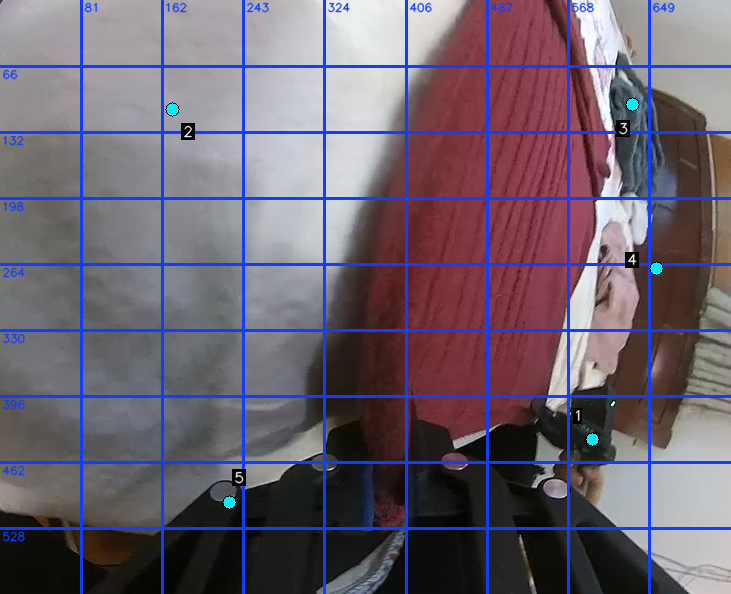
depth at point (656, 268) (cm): 97.1
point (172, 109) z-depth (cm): 3.9
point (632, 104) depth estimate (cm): 54.9
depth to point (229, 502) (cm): 5.9
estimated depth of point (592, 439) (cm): 34.8
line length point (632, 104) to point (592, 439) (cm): 85.5
